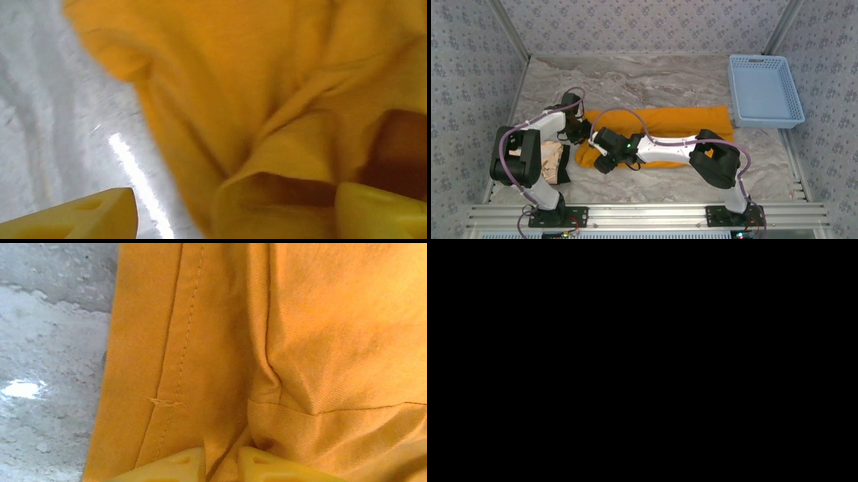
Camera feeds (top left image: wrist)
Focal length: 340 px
### How far should I advance the hand so its fingertips are level with the t-shirt at (239, 21)?
Ignoring sideways offset, the t-shirt at (239, 21) is ahead of the fingertips along the gripper's pointing direction by 4.1 centimetres.

### In camera terms, does the TCP go up or down to point at the t-shirt at (239, 21)?
To point right at the t-shirt at (239, 21), the image-frame shift for the gripper is up.

### By how much, and which way, is the t-shirt at (239, 21) off to the side of the gripper?
Centering the tool tip on the t-shirt at (239, 21) calls for a sideways translation of 0.2 centimetres right.

